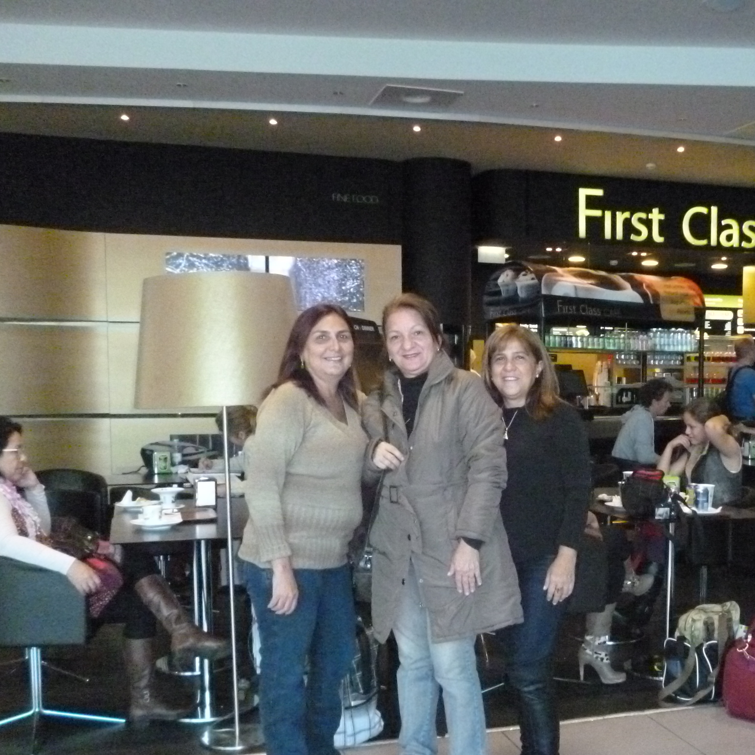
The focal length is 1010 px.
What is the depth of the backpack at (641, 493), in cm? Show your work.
Opposite edges: (644, 469), (644, 518)
True size ≈ 21.7 cm
Size in pixels = 518 - 469 = 49 px
Depth = focal length * true size / size in pixels = 1010 * 21.7 / 49 = 447.3 cm
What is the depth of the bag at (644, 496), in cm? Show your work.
Opposite edges: (644, 469), (644, 518)
True size ≈ 21.7 cm
Size in pixels = 518 - 469 = 49 px
Depth = focal length * true size / size in pixels = 1010 * 21.7 / 49 = 447.3 cm
